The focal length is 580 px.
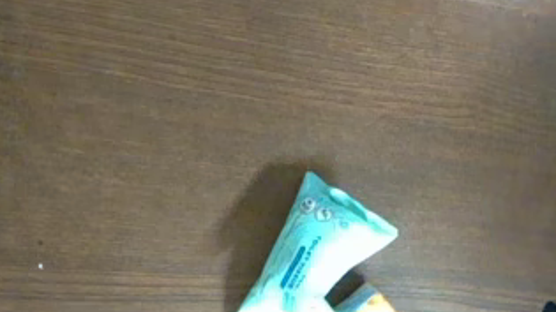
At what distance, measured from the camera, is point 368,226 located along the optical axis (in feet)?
1.335

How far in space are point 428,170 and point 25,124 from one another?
1.024ft

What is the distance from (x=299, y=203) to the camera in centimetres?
42.4

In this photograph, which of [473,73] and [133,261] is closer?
[133,261]

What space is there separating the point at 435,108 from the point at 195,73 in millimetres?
197

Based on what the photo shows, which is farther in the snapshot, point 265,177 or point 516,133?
point 516,133

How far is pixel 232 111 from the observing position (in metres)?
0.437

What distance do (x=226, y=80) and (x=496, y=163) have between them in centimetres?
23.6

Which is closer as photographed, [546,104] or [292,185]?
[292,185]

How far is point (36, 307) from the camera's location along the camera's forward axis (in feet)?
1.327

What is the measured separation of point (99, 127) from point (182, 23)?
3.93 inches

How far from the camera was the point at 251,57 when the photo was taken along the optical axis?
0.441 metres

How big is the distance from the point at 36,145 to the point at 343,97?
234 millimetres

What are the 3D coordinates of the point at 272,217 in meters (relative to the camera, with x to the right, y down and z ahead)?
(-0.005, 0.047, 0.443)

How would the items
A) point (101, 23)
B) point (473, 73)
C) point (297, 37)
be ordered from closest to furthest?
point (101, 23)
point (297, 37)
point (473, 73)

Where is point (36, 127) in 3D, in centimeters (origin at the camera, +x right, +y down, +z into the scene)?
(-17.5, -2.0, 40.6)

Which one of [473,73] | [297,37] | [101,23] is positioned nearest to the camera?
[101,23]

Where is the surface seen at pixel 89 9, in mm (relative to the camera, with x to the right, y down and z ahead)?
(-140, -108, 415)

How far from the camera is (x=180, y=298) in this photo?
427 mm

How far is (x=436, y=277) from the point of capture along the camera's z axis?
471mm

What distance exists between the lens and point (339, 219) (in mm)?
409

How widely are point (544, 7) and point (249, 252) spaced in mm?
328

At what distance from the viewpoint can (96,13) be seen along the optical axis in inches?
16.37
